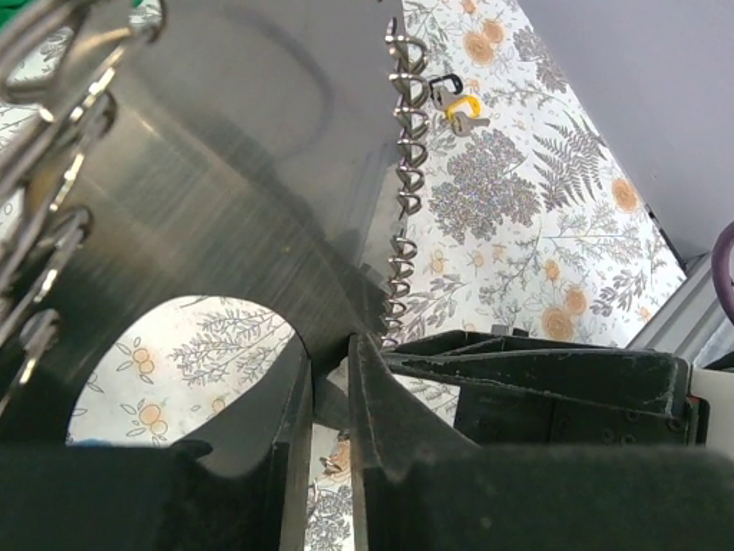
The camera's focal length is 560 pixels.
nearest pick (the point at (400, 431), the point at (339, 93)) = point at (400, 431)
the point at (587, 283) vs the point at (673, 376) nearer = point at (673, 376)
depth reading for the point at (667, 393) (cm) = 19
distance camera to the point at (218, 538) (cm) = 5
distance from camera to the point at (597, 122) (cm) = 70
real distance the point at (400, 431) to the point at (339, 93) (cm) = 7
